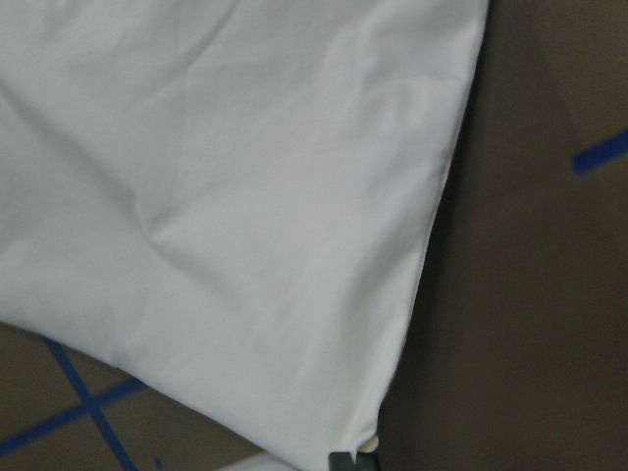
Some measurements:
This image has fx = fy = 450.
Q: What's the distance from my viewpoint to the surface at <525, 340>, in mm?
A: Roughly 239 mm
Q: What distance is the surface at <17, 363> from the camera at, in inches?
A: Roughly 12.3 in
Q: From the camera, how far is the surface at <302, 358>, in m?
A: Roughly 0.253 m
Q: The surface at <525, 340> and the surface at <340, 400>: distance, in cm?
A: Roughly 10.3 cm
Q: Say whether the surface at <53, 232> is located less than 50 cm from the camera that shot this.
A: Yes
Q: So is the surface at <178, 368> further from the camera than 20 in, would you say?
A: No
